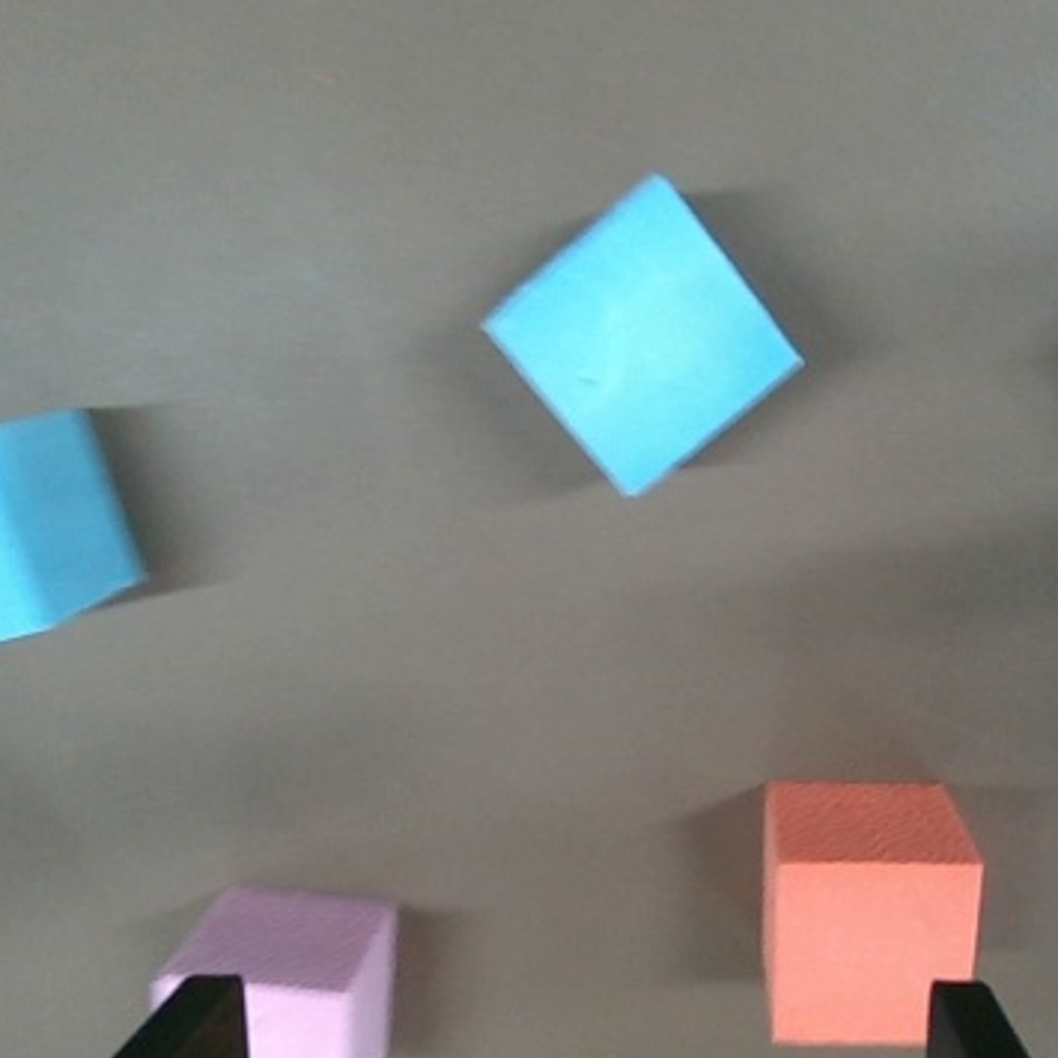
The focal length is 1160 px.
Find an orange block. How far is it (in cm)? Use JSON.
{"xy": [871, 910], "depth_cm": 34.3}
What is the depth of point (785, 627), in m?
0.38
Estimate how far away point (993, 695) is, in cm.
38.9
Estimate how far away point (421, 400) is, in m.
0.37
